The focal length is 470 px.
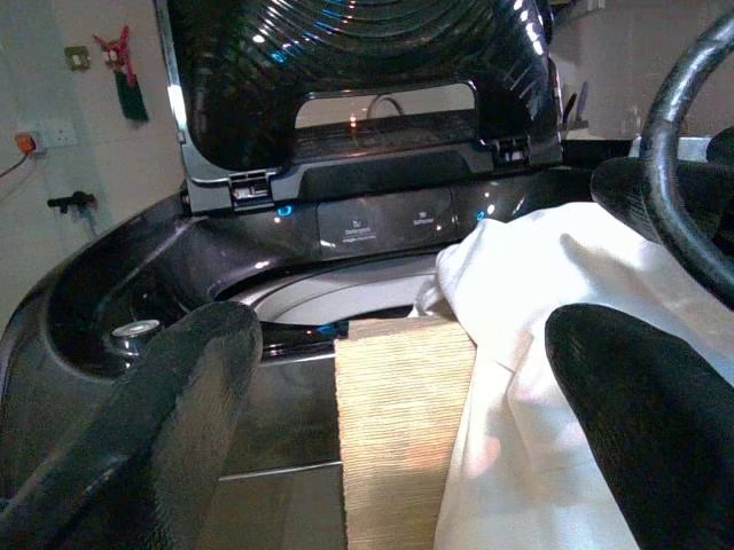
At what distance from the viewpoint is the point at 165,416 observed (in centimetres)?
6.0

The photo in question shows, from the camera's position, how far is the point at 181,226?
481mm

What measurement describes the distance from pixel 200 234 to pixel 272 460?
1.168 feet

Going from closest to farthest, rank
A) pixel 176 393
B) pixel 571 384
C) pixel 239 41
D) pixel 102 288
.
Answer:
pixel 176 393
pixel 571 384
pixel 102 288
pixel 239 41

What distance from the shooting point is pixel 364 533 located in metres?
0.20

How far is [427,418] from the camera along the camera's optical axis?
20.0 centimetres

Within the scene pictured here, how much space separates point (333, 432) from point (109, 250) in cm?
22.8

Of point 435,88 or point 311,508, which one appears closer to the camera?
point 311,508

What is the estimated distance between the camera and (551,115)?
577mm

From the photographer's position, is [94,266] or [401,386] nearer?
[401,386]

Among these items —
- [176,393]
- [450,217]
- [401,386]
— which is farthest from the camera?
[450,217]

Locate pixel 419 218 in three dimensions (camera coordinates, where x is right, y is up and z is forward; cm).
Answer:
(6.3, 7.6, 60.4)

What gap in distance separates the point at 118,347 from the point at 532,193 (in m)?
0.52

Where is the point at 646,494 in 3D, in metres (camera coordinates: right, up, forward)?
(0.041, -0.033, 0.069)

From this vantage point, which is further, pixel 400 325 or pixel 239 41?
pixel 239 41

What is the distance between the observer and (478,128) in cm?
57.4

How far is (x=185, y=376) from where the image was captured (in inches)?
2.62

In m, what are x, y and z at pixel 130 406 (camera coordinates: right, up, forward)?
(-0.032, -0.017, 0.061)

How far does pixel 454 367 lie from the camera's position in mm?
200

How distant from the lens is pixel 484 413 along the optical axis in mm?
192

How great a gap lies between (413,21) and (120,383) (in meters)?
0.53

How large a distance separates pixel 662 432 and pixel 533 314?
0.421 ft

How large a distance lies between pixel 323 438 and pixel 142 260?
23.7 centimetres
